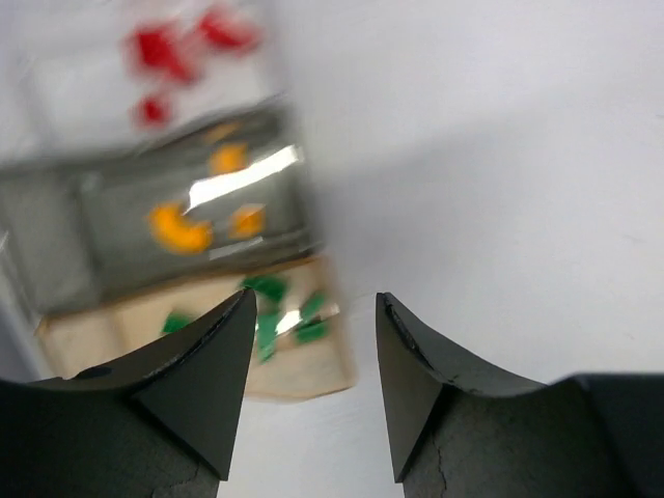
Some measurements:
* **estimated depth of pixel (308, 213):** 28.2 centimetres
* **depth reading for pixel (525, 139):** 28.6 centimetres
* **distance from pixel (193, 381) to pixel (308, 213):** 20.2 centimetres
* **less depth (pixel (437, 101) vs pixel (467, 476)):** Pixel (467, 476)
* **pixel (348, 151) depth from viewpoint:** 27.8 centimetres
